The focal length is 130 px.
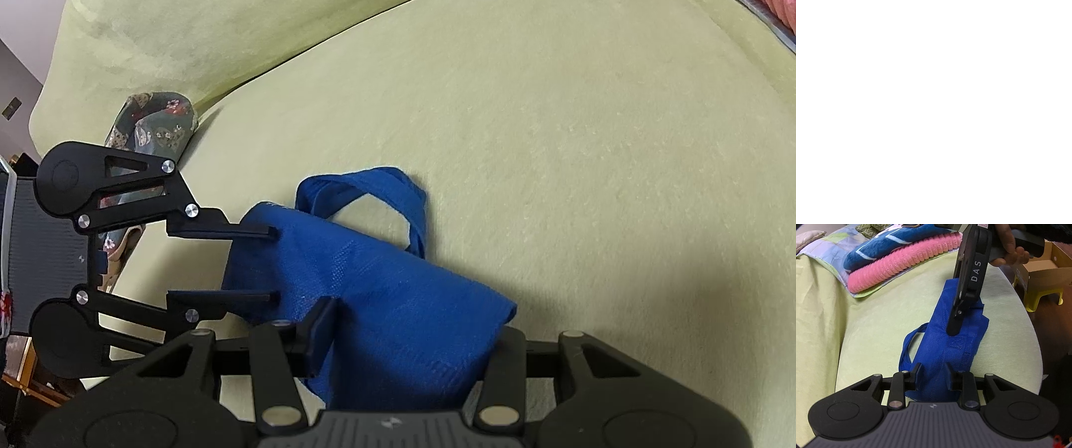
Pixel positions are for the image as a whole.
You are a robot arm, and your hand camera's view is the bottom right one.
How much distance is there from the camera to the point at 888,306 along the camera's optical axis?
35.2cm

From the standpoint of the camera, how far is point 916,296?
31.3 centimetres

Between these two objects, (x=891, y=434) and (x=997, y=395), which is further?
(x=997, y=395)

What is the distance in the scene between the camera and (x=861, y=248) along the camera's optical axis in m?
0.369

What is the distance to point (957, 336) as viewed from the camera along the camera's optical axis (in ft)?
0.501

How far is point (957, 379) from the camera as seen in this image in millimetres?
96

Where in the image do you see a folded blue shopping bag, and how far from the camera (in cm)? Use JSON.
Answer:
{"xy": [942, 348], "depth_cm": 15.1}

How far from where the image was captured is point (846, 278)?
0.436m

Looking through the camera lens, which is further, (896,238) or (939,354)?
(896,238)

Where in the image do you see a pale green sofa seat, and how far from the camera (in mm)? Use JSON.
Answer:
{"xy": [878, 327], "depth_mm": 320}

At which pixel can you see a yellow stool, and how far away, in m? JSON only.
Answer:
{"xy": [1032, 299], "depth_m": 0.461}

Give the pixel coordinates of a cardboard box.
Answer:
(1046, 274)

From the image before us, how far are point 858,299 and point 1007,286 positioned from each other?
583mm

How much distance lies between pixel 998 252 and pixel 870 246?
1.534ft

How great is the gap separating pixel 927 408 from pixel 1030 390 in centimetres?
16.0

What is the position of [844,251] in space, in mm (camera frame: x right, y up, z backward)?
(-435, 412, -400)

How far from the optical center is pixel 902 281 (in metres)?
0.412

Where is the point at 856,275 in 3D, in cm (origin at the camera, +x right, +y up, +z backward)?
(-32.6, 25.5, -42.3)

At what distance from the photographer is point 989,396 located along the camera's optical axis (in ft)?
0.236

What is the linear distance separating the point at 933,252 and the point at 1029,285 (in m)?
0.391

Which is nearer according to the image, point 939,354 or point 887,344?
point 939,354
